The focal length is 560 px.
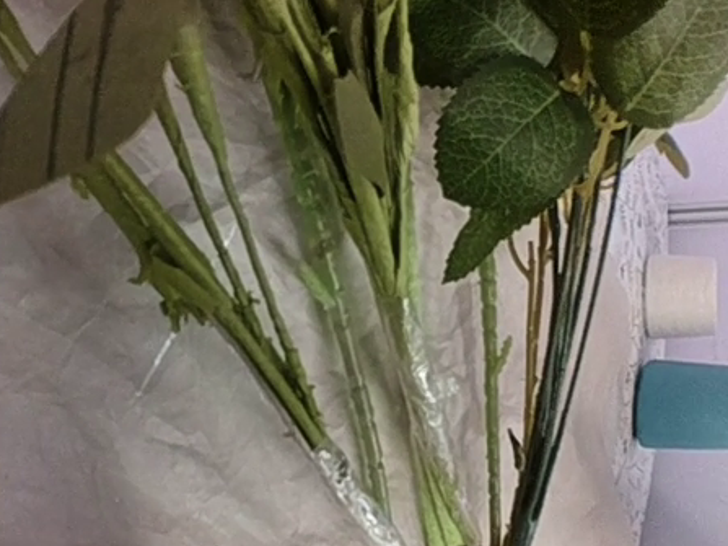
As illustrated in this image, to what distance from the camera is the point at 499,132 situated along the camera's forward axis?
119 millimetres

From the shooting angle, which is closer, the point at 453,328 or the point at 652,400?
the point at 453,328

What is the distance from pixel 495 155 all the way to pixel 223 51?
67mm

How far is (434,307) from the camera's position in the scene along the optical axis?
19.2 centimetres

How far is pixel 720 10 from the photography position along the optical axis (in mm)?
94

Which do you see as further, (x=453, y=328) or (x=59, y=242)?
(x=453, y=328)

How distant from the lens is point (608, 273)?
420 millimetres

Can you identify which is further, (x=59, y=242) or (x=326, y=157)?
(x=326, y=157)

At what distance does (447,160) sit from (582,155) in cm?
3.2

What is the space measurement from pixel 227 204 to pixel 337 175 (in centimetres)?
2.6

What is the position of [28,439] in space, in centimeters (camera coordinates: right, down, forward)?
(-5.7, 2.8, 8.0)

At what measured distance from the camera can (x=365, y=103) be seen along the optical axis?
0.310ft

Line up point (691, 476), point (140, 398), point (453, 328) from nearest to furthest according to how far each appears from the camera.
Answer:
point (140, 398) → point (453, 328) → point (691, 476)

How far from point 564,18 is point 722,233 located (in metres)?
0.905

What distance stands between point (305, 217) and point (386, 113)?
0.046m

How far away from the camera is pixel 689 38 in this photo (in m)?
0.101

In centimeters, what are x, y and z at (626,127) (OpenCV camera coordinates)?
(7.0, -3.9, 13.3)

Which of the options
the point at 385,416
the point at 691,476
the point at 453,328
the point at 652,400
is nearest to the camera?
the point at 385,416

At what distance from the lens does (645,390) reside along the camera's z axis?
52.3cm

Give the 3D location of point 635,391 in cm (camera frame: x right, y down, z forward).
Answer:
(28.9, 12.3, 53.2)

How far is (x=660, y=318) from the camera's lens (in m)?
0.564

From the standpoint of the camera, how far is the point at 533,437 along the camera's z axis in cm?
17.2

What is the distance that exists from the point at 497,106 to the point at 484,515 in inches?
6.03
